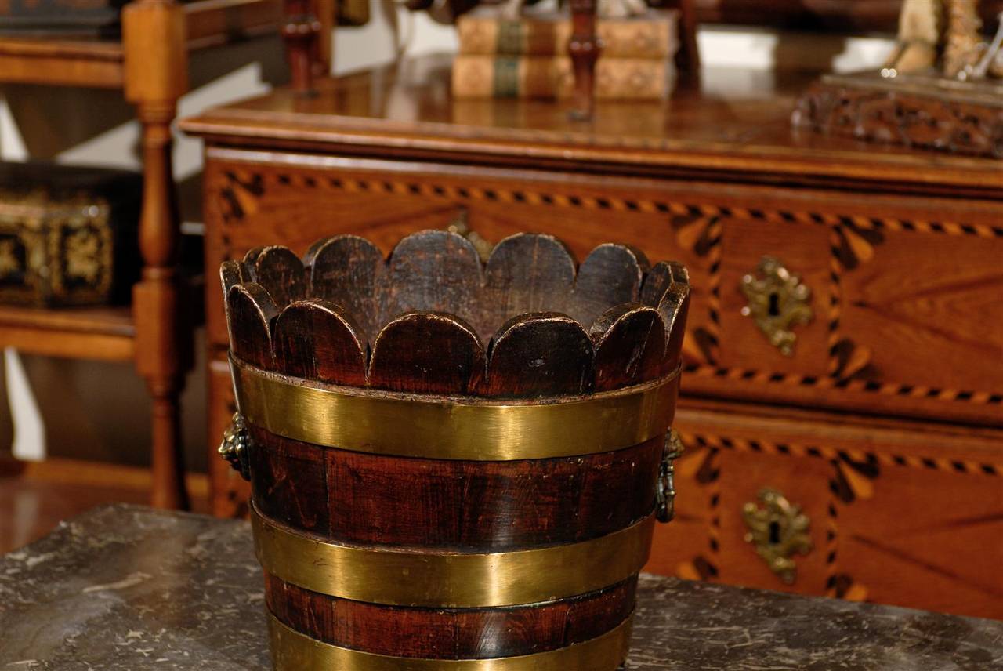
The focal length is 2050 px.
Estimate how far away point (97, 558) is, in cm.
120.4
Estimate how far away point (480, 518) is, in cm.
96.2
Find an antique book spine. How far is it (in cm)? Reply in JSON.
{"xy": [559, 78], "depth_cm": 205.9}
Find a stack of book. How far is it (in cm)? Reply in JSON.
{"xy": [548, 58], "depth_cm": 205.1}
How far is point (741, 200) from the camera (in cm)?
176.4
